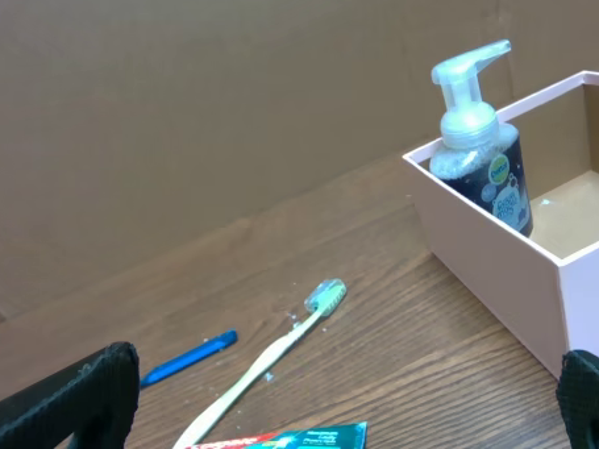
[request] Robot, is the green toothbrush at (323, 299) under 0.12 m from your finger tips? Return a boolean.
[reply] False
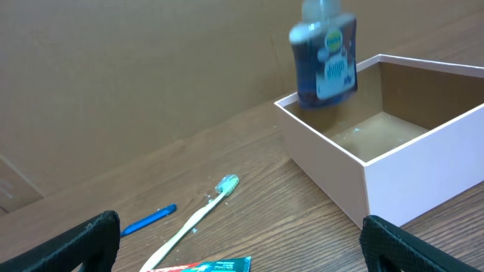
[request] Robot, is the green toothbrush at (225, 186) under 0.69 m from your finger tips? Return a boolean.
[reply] True
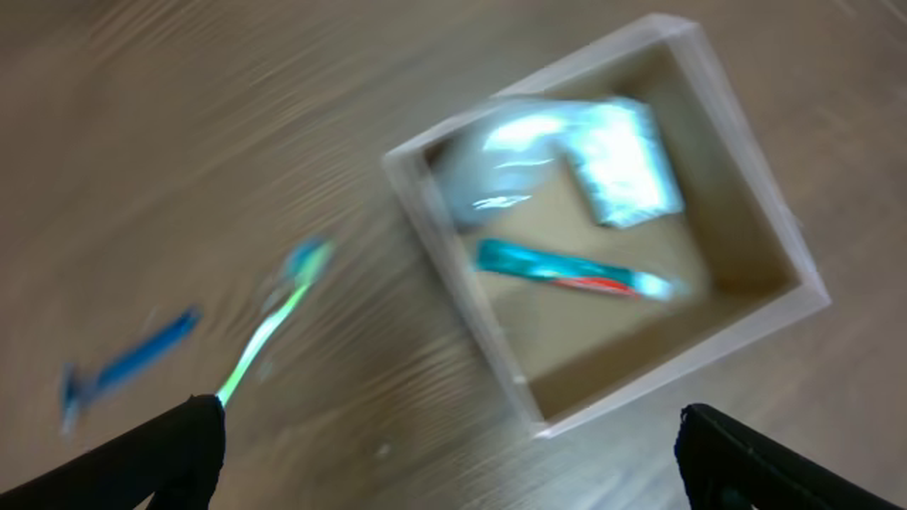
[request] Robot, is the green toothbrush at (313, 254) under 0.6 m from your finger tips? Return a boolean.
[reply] True
